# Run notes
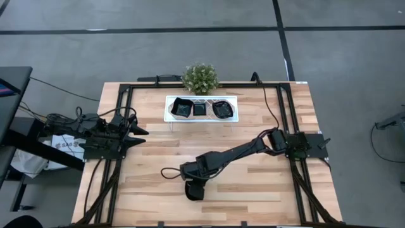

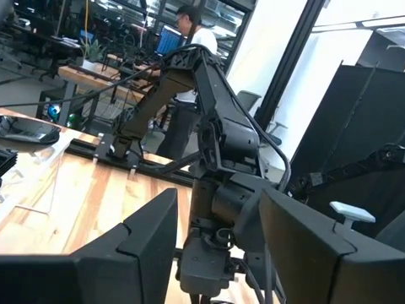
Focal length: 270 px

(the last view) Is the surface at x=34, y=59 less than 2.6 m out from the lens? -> nope
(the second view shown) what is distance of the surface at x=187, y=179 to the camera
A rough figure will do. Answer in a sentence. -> The camera is 0.8 m from the surface at x=187, y=179.
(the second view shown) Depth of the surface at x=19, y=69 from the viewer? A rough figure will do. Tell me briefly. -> Around 4.0 m.
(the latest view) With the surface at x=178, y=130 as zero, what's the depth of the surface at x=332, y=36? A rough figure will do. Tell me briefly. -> Estimated 1.3 m.
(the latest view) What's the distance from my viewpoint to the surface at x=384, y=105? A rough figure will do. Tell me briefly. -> Roughly 2.1 m from the viewpoint.
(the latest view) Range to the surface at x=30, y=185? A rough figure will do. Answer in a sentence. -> I'd say 0.3 m.
